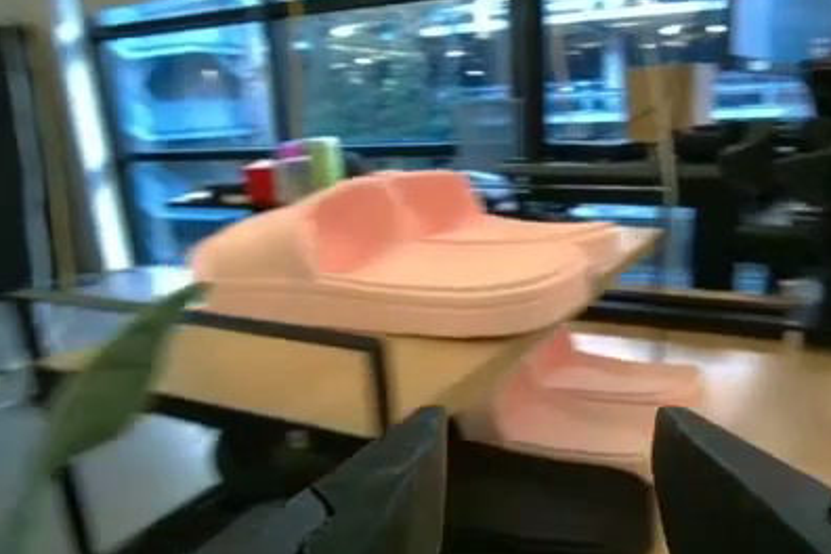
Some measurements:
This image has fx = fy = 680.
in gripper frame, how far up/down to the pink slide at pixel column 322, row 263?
35 millimeters down
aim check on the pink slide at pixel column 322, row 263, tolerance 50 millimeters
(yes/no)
no
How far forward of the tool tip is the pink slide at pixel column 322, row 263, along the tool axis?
239 millimeters
